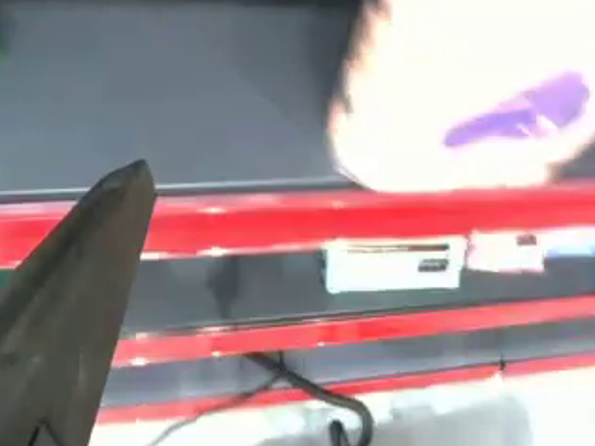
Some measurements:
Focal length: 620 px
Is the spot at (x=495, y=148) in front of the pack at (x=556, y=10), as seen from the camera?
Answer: Nope
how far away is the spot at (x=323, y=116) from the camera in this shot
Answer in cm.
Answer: It's about 39.3 cm away.
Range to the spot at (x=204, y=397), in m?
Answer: It's roughly 1.103 m from the lens.
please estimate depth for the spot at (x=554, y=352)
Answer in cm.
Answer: 120.4 cm, roughly.
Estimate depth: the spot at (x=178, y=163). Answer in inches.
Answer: Estimated at 14.4 in.
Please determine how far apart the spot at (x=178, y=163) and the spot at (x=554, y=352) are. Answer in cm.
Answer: Somewhere around 105.8 cm.
